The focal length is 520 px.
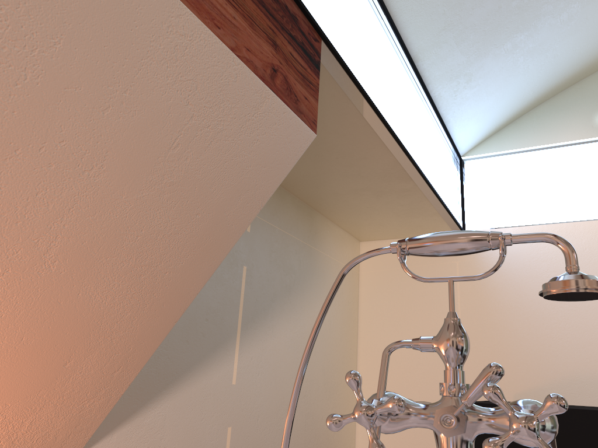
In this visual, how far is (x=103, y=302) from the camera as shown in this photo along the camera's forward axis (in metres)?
1.35

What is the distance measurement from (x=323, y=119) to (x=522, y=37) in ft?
5.36

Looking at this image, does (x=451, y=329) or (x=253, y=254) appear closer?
(x=451, y=329)

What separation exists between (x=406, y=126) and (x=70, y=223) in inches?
79.2

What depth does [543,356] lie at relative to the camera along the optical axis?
3.28 metres

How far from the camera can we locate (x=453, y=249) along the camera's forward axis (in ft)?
2.06

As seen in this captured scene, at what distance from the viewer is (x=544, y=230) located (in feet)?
11.5

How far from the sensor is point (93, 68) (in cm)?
101

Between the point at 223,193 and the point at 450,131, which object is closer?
the point at 223,193

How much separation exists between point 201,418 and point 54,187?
4.73 feet

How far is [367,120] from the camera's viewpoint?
7.29 ft

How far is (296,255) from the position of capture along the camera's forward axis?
3112mm

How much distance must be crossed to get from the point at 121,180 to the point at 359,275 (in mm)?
2995

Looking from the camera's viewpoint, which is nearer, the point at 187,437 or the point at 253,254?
the point at 187,437

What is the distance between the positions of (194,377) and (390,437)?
6.34ft

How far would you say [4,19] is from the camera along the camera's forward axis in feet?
2.83

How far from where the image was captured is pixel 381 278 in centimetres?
393

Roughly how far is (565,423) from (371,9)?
2.03 metres

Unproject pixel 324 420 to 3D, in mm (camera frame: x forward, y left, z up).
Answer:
(3288, -165, -1117)

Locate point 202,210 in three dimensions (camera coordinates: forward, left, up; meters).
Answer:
(1.42, 0.26, 0.09)

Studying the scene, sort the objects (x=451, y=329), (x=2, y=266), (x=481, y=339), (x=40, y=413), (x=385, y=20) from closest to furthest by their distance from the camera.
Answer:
1. (x=451, y=329)
2. (x=2, y=266)
3. (x=40, y=413)
4. (x=385, y=20)
5. (x=481, y=339)

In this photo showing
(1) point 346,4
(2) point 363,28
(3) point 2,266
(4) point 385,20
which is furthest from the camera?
(4) point 385,20

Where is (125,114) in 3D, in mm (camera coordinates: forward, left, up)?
(1102, 370, 277)
